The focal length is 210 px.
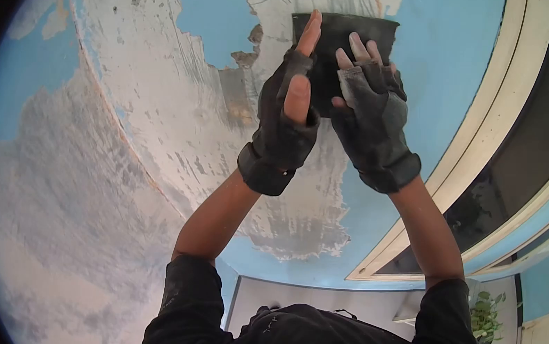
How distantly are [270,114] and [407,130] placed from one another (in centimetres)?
23.1

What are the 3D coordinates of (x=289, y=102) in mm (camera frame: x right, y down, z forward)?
(12, -58, 173)

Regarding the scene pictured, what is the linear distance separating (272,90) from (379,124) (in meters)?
0.117

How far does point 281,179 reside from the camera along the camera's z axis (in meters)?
0.261

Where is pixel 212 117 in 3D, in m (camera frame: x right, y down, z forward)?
(-0.112, -0.096, 0.364)

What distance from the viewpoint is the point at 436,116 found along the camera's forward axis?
25.0cm

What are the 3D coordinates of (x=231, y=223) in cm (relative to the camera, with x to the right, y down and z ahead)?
(-6.8, 8.0, 32.2)

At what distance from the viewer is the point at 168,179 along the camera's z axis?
1.866ft

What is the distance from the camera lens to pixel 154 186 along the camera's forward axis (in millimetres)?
601

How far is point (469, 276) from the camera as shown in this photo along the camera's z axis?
0.814m

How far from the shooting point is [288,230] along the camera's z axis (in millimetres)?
653

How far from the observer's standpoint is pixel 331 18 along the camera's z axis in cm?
19.4

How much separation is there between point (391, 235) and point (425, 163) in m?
0.360

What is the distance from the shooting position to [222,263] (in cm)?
122.0

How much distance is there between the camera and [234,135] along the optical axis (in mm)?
389
